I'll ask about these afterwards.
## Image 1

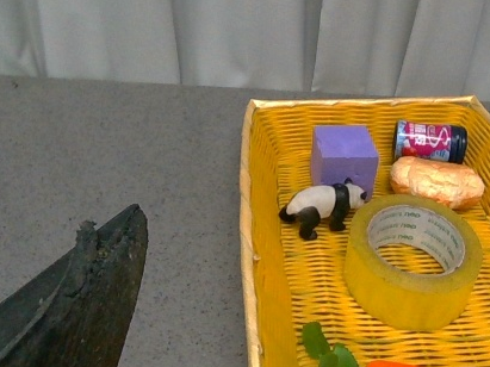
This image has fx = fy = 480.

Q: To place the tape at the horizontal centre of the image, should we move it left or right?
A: left
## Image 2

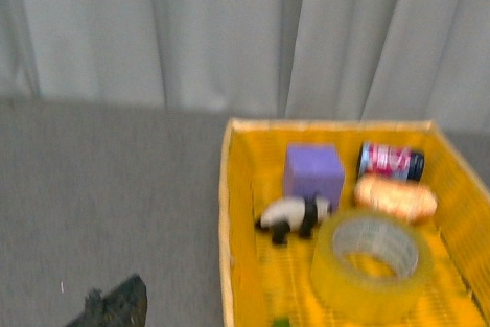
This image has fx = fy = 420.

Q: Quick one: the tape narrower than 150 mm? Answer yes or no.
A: yes
